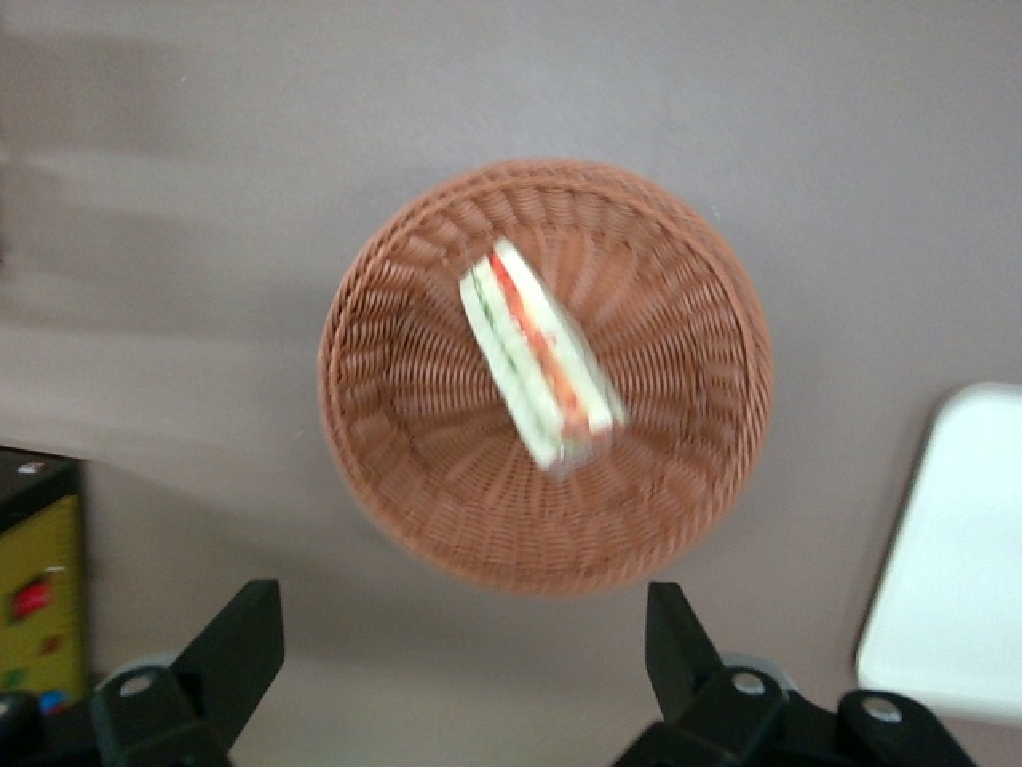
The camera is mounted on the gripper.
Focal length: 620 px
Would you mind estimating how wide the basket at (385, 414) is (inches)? 11.3
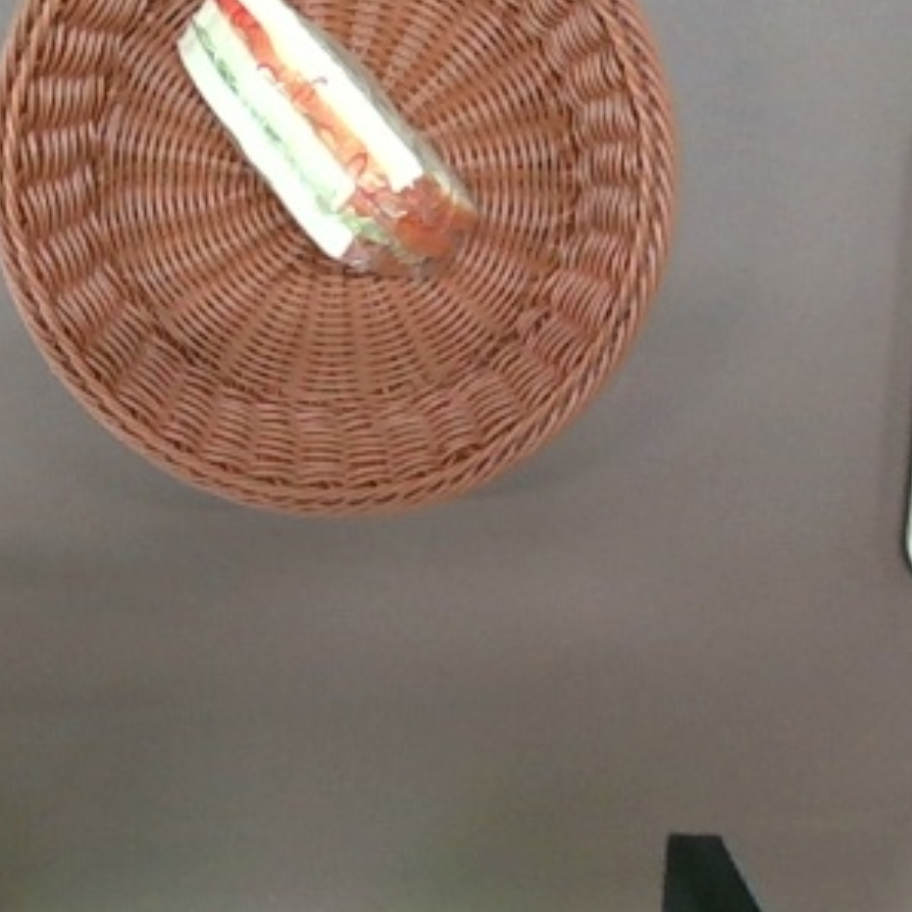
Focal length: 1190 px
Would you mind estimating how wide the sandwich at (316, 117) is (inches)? 2.0
